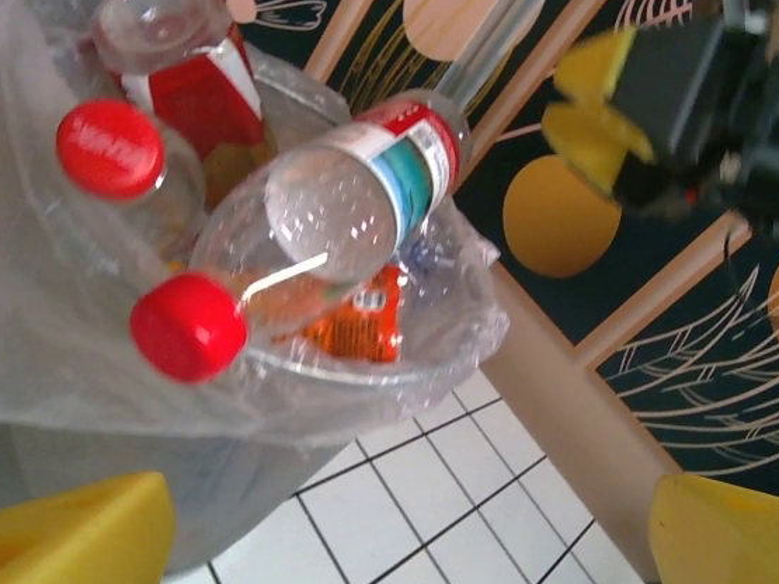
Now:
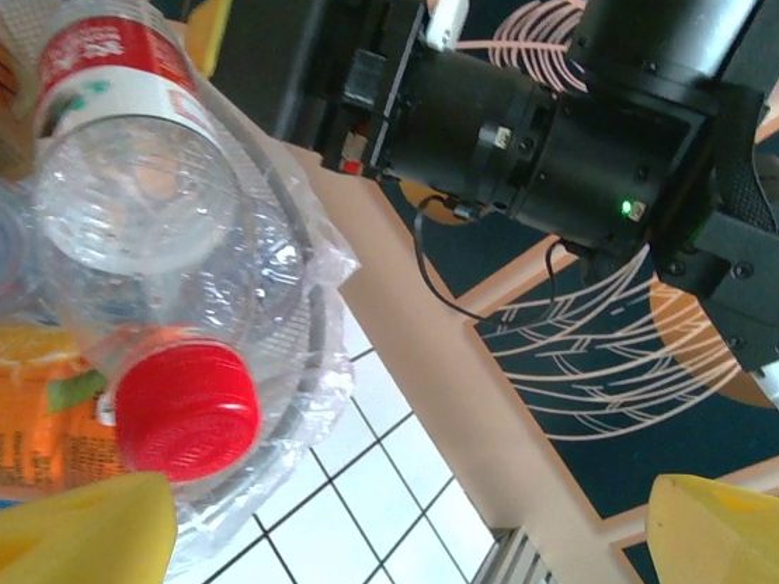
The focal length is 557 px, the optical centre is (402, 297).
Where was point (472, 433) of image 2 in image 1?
[608, 479]
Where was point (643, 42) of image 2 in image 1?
moved
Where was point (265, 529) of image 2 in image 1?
[424, 543]
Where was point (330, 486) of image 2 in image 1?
[477, 515]
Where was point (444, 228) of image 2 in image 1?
[556, 283]
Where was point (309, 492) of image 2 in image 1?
[458, 516]
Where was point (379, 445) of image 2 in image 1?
[518, 483]
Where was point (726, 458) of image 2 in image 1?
out of view
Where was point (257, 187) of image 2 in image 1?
hidden
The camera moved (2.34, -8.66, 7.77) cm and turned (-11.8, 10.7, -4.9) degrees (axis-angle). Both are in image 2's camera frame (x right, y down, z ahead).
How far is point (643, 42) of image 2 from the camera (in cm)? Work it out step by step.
Same point in image 1: it moved, so can't triangulate
Estimated depth ≈ 17.8 cm
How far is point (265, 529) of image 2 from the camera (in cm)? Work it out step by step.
Same point in image 1: (424, 543)
Lens distortion: small
Corrected for the turn = (424, 543) rotated by (11.8, -10.7, 4.9) degrees = (306, 414)
Parallax in y = 414 − 529 = -115 px
Pixels from centre = 414 − 297 = 117 px
Depth = (focal length × move down − pixels from centre × move ahead) ÷ parallax = (557 × (-8.66) − 117 × 7.77) ÷ (-115) = (-4823.62 − 909.09) ÷ (-115) = -5732.71 ÷ (-115) = 49.8 cm
